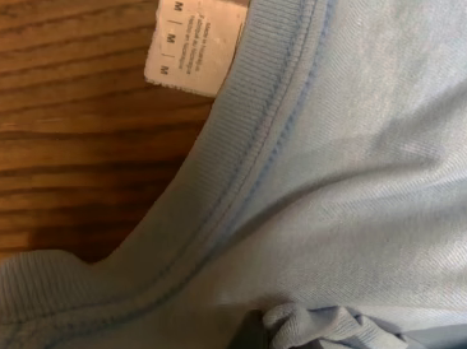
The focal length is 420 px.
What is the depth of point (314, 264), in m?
0.12
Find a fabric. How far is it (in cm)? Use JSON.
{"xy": [422, 199], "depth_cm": 12.8}
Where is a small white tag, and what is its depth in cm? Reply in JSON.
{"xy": [202, 21], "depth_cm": 11.4}
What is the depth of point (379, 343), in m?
0.13
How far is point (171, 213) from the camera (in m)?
0.12
